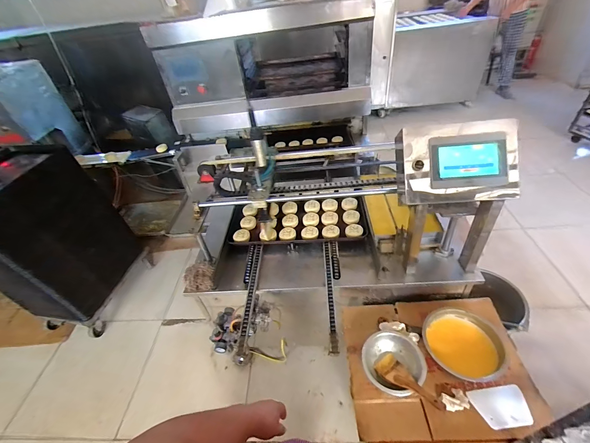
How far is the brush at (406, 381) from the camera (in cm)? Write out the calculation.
Opposite edges: (383, 353), (441, 409)
True size across the line of sight: about 23.8 cm
Size in pixels = sqrt((441 - 383)^2 + (409 - 353)^2) = 81 px
Focal length: about 280 px
Depth = focal length * true size / size in pixels = 280 * 23.8 / 81 = 82.3 cm
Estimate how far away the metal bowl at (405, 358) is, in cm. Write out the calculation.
Opposite edges: (362, 363), (426, 363)
True size across the line of sight: about 20.4 cm
Size in pixels = 426 - 362 = 64 px
Depth = focal length * true size / size in pixels = 280 * 20.4 / 64 = 89.2 cm
